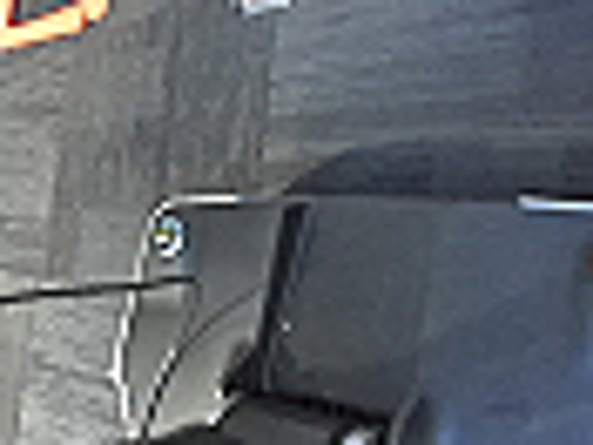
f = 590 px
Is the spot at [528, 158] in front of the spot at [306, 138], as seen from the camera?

yes

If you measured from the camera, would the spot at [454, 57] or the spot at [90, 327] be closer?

spot at [454, 57]

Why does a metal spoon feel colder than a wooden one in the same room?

Metal conducts heat away from your hand faster than wood does, so it feels colder even at the same temperature.

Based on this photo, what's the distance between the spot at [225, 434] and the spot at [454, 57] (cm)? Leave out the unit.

67.6

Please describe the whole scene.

A blurry close view shows a dark grey, flat-looking object with a rounded corner and a pale edge, with a small round mark near that corner. A thin dark line reaches it from the left, and behind it is a streaky grey surface with a bit of orange at the top left.

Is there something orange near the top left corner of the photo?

Yes, part of something orange shows in the top left corner.

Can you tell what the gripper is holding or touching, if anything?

No, the photo is too blurry to tell whether the gripper is holding or touching anything.

